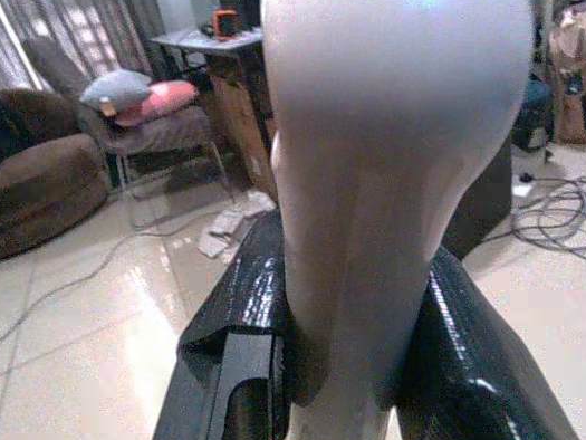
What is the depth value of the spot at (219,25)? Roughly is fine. 1.27 m
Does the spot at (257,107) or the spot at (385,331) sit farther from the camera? The spot at (257,107)
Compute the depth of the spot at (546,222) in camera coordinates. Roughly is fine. 1.23 m
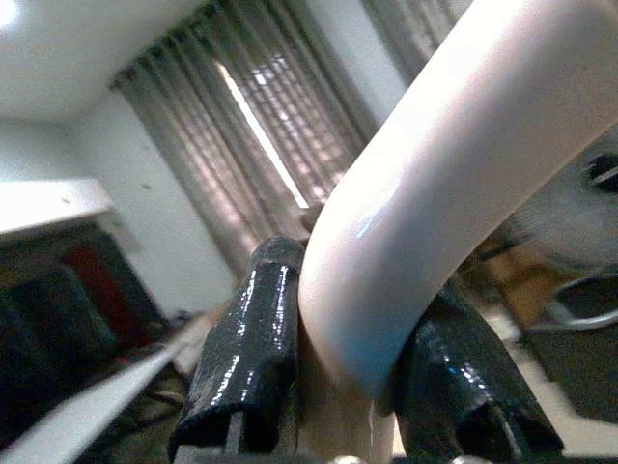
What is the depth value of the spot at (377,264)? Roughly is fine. 0.06 m
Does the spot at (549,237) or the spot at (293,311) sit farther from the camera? The spot at (549,237)
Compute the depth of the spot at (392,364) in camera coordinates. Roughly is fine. 0.06 m
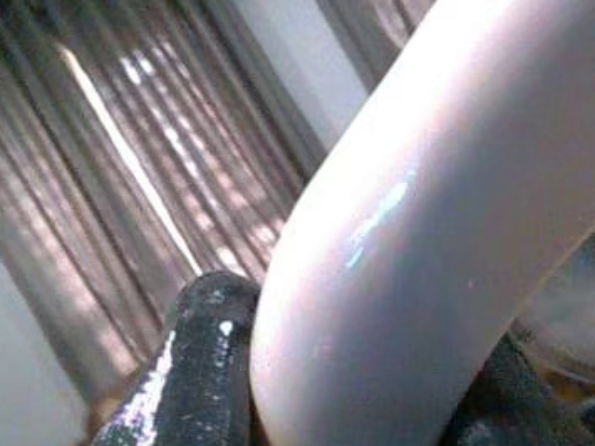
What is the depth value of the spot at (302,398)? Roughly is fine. 0.06 m
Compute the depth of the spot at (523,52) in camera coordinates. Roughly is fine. 0.06 m
